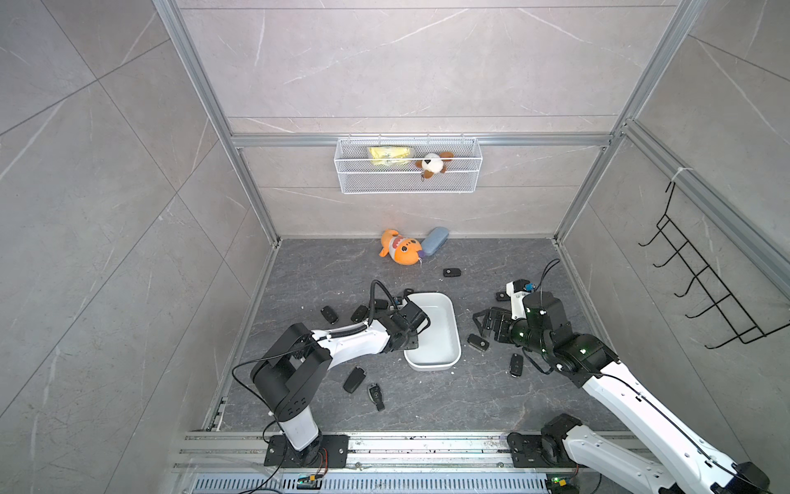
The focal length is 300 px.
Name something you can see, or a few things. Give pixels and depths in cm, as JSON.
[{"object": "large black key front", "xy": [355, 378], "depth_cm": 86.6}, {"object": "blue grey pouch", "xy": [436, 238], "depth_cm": 119.7}, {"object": "aluminium base rail", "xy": [211, 463], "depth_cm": 75.1}, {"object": "brown white plush dog", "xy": [432, 163], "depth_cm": 87.2}, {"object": "orange plush toy", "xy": [402, 250], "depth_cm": 107.4}, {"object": "black silver key front", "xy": [375, 394], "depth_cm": 83.1}]
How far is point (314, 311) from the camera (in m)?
1.010
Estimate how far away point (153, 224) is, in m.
0.673
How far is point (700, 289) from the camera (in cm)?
68.3
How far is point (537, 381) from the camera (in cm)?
86.3
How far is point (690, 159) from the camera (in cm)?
72.5
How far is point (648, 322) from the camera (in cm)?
84.4
